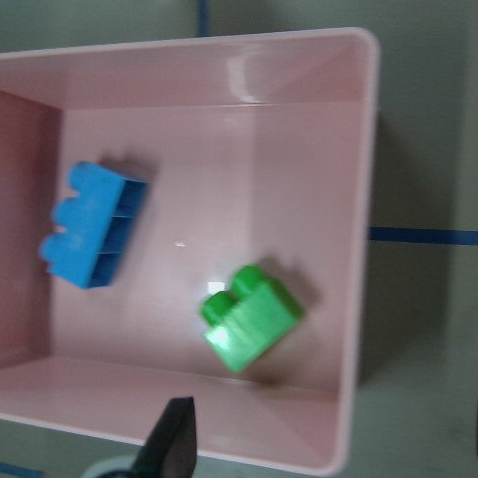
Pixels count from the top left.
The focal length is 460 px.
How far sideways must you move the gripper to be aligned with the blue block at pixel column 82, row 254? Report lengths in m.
0.186 m left
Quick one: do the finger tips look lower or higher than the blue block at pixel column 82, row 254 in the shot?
lower
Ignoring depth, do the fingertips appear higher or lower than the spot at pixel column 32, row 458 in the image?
higher
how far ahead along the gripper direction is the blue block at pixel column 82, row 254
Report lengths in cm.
20.7 cm
